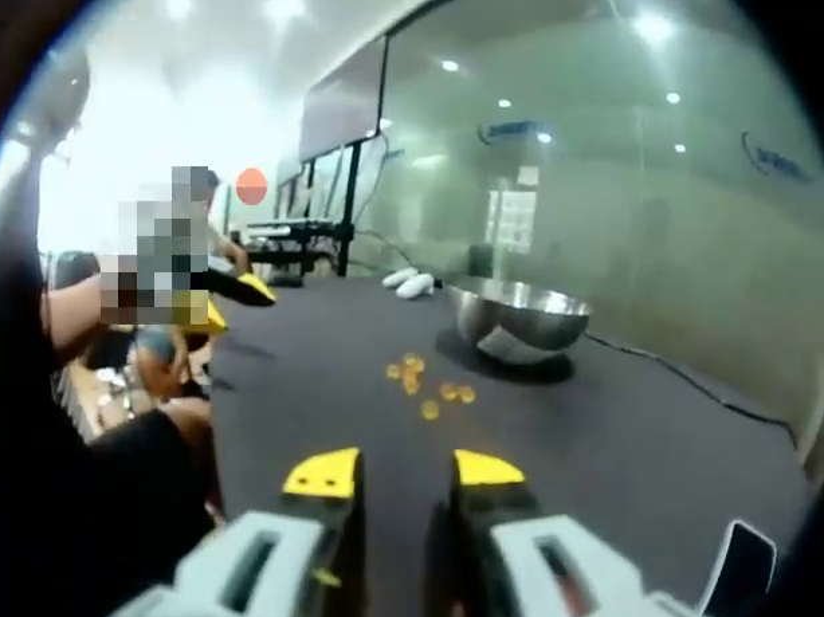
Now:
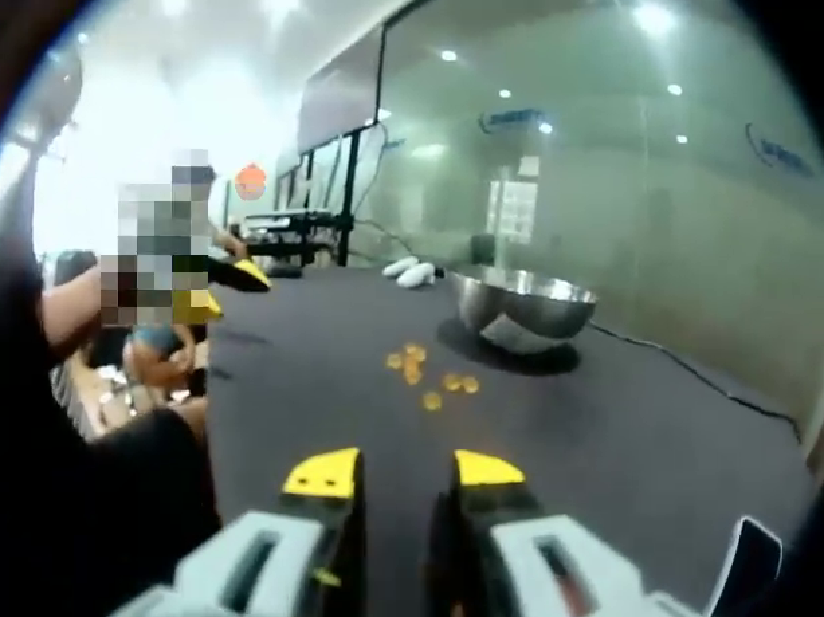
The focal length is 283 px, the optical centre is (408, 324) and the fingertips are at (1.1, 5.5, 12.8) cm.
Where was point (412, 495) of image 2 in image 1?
[412, 496]
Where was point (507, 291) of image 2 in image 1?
[504, 305]
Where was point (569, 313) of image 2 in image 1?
[563, 325]
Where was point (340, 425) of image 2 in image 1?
[340, 432]
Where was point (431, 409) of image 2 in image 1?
[429, 418]
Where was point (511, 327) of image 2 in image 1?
[507, 339]
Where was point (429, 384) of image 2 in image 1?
[427, 393]
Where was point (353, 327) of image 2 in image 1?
[353, 338]
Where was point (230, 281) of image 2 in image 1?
[234, 294]
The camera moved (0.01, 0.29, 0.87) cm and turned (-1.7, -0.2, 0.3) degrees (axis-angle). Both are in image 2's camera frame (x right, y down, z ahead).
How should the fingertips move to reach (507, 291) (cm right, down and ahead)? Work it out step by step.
Same point in image 1: (504, 305)
Lens distortion: small
With the camera's turn undone = (504, 305) rotated by (1.7, 0.2, -0.3) degrees = (505, 296)
Parallax in y = 296 - 291 = 5 px, too small to triangulate
Estimated depth ≈ 25.5 cm
Right of the camera ≈ 9.4 cm
Down from the camera ≈ -3.1 cm
From the fingertips = (right, down, depth) - fingertips = (9.4, -3.1, 25.5) - (1.1, 5.5, 12.8) = (8.3, -8.6, 12.7) cm
Between the fingers? no
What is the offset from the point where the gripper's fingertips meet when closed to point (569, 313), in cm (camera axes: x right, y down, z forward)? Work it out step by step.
Same point in image 1: (563, 325)
Lens distortion: too large to triangulate
Estimated depth ≈ 24.9 cm
Right of the camera ≈ 16.0 cm
Down from the camera ≈ -1.1 cm
From the fingertips = (right, down, depth) - fingertips = (16.0, -1.1, 24.9) - (1.1, 5.5, 12.8) = (14.9, -6.6, 12.1) cm
Between the fingers? no
